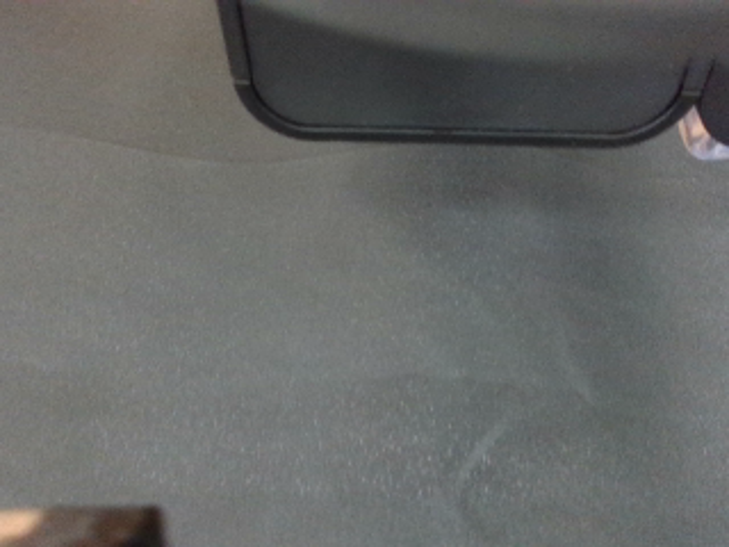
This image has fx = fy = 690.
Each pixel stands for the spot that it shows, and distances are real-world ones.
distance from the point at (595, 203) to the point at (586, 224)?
1.6 cm.
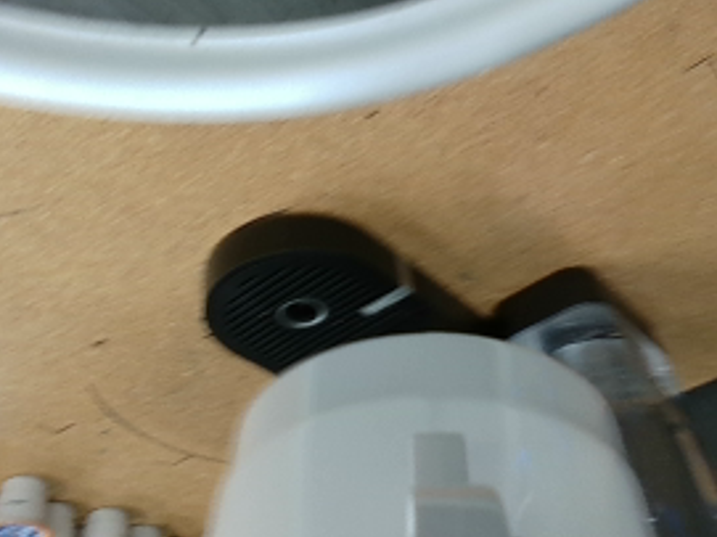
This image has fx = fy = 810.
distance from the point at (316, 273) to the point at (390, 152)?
8.2 cm.
